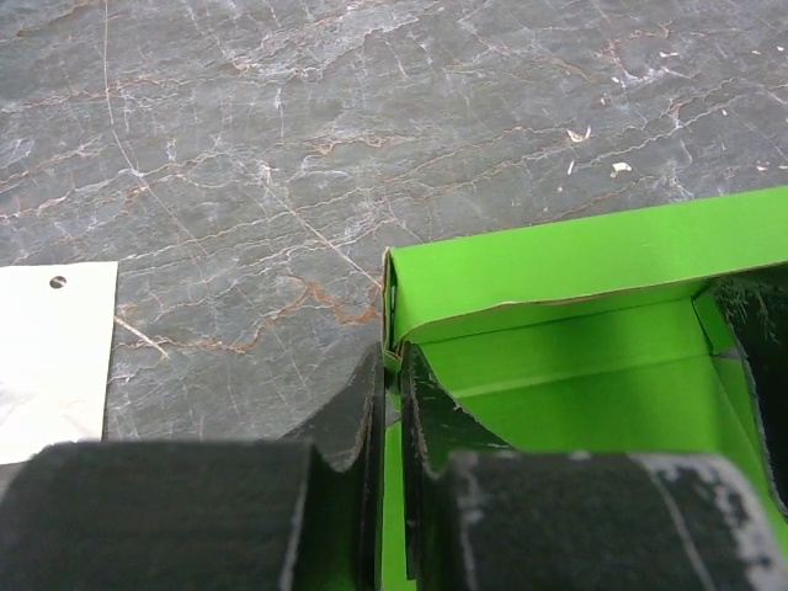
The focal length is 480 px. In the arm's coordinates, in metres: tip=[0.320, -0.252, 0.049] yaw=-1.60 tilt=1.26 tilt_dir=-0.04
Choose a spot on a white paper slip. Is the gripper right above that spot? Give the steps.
White paper slip: pixel (58, 307)
Going straight down, the gripper lands at: (394, 359)
Error right in the picture ≈ -0.135 m
Error up in the picture ≈ 0.032 m
Picture right, in the arm's axes = (cos(yaw), sin(yaw)) = (cos(-1.60), sin(-1.60)) = (-0.029, -1.000)
Picture up, in the arm's axes = (-sin(yaw), cos(yaw)) = (1.000, -0.029)
Move = error right · picture right + error up · picture up = -0.135 · (-0.029, -1.000) + 0.032 · (1.000, -0.029) = (0.036, 0.134) m
New position = tip + move = (0.320, -0.252) + (0.036, 0.134) = (0.356, -0.118) m
Distance to move = √(0.036² + 0.134²) = 0.139 m
Lined up (within 0.02 m)? 0.139 ≥ 0.02, so no
